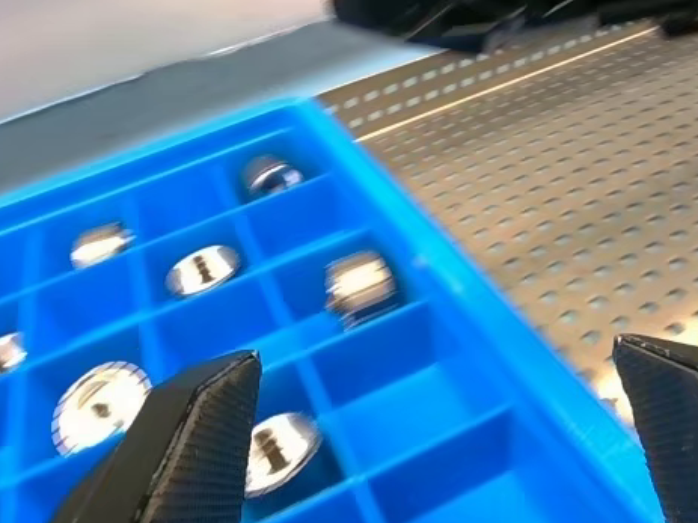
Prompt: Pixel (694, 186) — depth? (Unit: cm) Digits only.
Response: 30.7

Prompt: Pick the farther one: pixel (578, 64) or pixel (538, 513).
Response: pixel (578, 64)

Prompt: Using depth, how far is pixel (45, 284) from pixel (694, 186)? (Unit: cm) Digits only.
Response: 32.1

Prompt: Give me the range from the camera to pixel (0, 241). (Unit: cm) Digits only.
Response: 28.2

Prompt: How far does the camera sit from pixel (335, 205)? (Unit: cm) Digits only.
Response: 28.7

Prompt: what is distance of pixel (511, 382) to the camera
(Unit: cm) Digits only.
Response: 16.7

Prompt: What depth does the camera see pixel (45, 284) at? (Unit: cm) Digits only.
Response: 25.8

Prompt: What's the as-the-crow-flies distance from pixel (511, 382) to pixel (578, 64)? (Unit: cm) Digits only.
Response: 35.0

